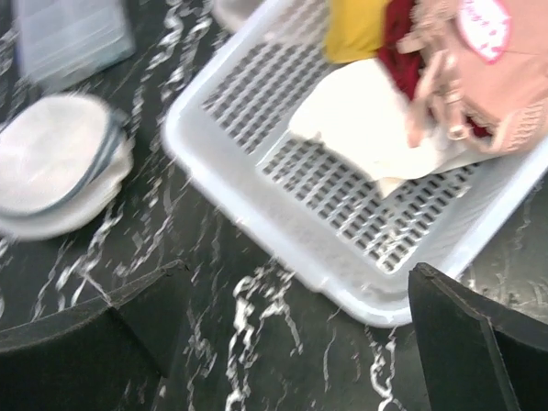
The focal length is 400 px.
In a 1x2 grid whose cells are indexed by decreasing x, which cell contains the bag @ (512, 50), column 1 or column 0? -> column 0
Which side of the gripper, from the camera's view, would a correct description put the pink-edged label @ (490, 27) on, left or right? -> right
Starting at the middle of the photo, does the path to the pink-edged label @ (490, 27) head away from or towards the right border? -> towards
